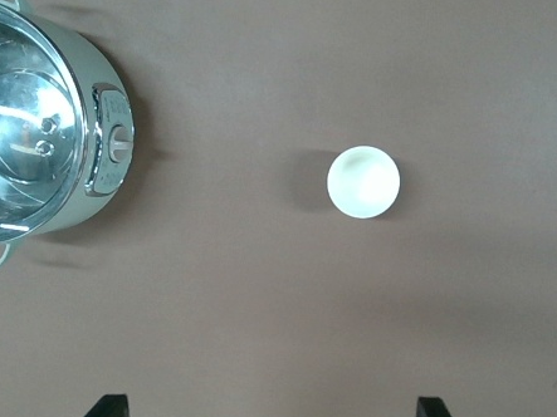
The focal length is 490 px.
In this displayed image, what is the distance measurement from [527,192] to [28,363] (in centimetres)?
70.2

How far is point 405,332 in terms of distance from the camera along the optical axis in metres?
0.62

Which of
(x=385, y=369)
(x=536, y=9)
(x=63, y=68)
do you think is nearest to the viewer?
(x=63, y=68)

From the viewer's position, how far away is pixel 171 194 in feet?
2.07

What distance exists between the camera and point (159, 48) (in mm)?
611

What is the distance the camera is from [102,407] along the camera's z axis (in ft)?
0.46

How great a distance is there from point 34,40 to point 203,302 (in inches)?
13.85

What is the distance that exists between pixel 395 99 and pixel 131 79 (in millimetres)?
324

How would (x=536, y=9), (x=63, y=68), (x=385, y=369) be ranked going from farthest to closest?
(x=385, y=369)
(x=536, y=9)
(x=63, y=68)

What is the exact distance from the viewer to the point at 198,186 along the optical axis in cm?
62.6

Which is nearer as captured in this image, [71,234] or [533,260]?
[533,260]

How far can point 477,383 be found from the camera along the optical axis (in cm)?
61.9

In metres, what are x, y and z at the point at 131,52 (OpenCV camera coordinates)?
(-0.178, -0.190, 0.615)

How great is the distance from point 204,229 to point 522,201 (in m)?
0.40

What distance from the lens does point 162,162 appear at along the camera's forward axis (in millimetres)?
627

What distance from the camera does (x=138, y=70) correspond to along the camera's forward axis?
0.62m

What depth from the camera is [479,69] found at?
576 mm

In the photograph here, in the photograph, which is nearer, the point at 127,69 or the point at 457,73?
the point at 457,73

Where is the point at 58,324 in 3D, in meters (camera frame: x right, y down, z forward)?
(-0.299, 0.159, 0.668)

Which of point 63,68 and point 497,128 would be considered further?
point 497,128

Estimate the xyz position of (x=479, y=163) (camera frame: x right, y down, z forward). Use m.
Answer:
(0.247, -0.054, 0.589)

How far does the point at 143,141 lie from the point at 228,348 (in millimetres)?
291

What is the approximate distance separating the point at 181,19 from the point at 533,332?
0.59 meters
